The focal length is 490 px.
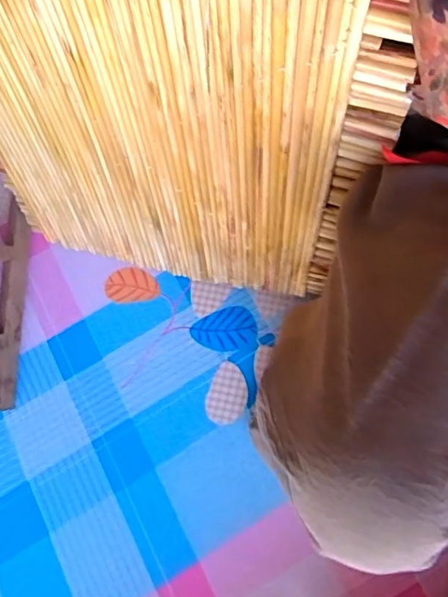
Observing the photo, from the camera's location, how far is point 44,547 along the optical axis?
69.2 centimetres

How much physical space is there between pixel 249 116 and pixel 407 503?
0.26 metres

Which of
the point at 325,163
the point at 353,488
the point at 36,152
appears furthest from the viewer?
the point at 36,152

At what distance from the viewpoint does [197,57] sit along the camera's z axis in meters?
0.32

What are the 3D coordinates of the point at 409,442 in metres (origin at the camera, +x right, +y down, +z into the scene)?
(0.091, 0.064, 0.277)

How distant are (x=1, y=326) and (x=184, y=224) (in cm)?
29.5

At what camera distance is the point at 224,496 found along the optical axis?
27.29 inches

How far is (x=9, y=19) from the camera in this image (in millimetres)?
333

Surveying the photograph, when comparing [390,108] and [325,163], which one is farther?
[325,163]

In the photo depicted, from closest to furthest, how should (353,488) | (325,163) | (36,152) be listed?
(353,488), (325,163), (36,152)

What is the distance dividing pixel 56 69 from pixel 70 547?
57.5 cm

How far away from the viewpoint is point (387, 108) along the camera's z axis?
32.1 cm

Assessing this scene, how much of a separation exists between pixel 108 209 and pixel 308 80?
34.2cm

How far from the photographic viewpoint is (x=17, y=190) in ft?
1.98

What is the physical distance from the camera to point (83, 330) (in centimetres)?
70.4

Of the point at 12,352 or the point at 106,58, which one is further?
the point at 12,352

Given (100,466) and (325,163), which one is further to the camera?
(100,466)

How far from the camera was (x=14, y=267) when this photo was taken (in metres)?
0.68

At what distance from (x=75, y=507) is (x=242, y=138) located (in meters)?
0.53

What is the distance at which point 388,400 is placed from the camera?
0.28 m

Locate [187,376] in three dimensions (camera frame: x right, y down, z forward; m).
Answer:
(-0.050, 0.089, 0.707)

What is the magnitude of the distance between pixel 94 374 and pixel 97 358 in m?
0.02

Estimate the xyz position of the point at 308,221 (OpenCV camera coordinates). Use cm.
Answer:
(8.1, -8.1, 47.7)
